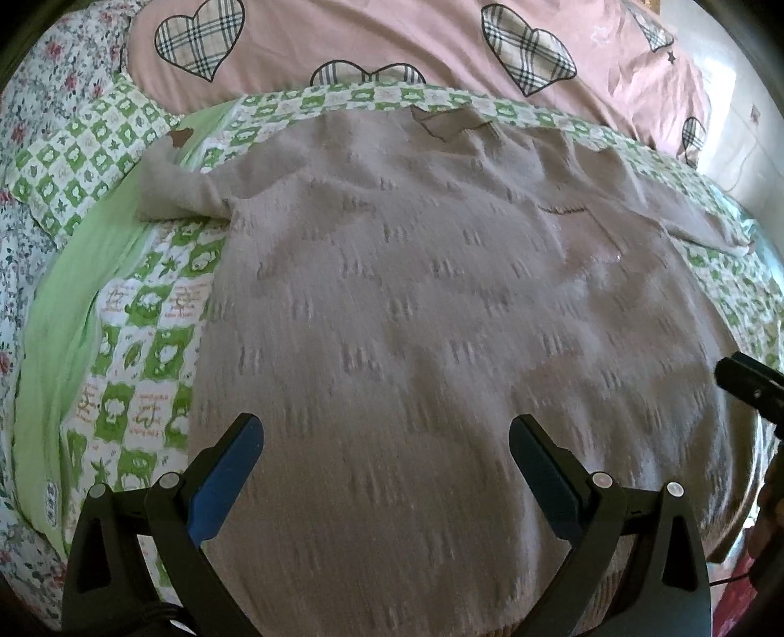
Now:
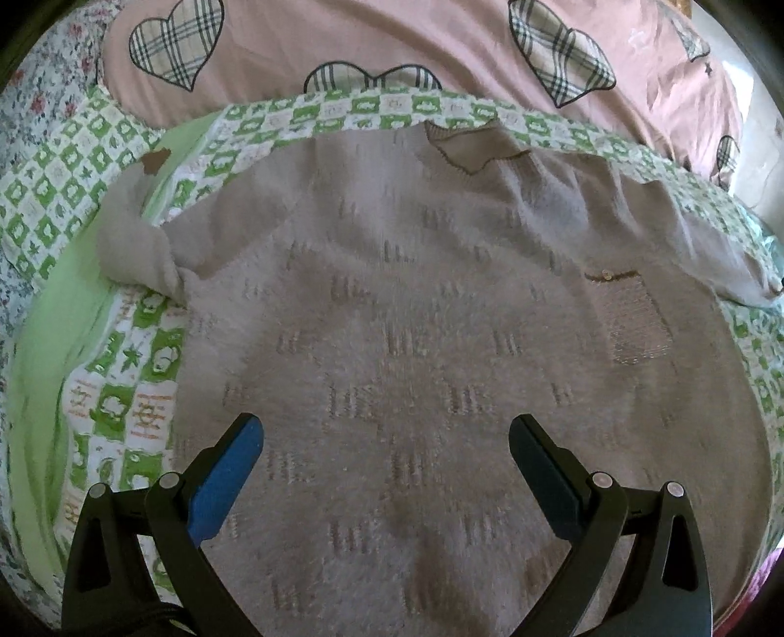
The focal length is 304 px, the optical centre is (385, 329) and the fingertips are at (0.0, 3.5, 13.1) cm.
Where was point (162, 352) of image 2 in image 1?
[201, 256]
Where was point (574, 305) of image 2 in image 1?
[528, 221]
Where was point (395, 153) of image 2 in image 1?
[387, 125]
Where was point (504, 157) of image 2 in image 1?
[472, 127]
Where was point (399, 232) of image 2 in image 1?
[391, 173]
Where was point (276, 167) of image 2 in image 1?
[293, 133]
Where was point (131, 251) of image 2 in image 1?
[178, 183]
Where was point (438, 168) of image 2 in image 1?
[421, 136]
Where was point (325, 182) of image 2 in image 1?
[334, 142]
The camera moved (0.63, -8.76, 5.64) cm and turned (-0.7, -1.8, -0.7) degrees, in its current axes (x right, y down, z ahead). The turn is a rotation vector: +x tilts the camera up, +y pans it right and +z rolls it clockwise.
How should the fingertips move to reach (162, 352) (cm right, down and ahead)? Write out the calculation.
Same point in image 1: (201, 256)
Lens distortion: too large to triangulate
Estimated depth ≈ 18.1 cm
Right of the camera ≈ -16.7 cm
Down from the camera ≈ 1.7 cm
From the fingertips = (right, down, depth) − fingertips = (-16.7, 1.7, 18.1) − (0.0, 3.5, 13.1) = (-16.7, -1.8, 5.0) cm
Between the fingers? no
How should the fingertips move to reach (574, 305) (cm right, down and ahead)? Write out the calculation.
Same point in image 1: (528, 221)
Lens distortion: too large to triangulate
Estimated depth ≈ 19.5 cm
Right of the camera ≈ 14.1 cm
Down from the camera ≈ -1.9 cm
From the fingertips = (right, down, depth) − fingertips = (14.1, -1.9, 19.5) − (0.0, 3.5, 13.1) = (14.1, -5.4, 6.4) cm
Between the fingers? no
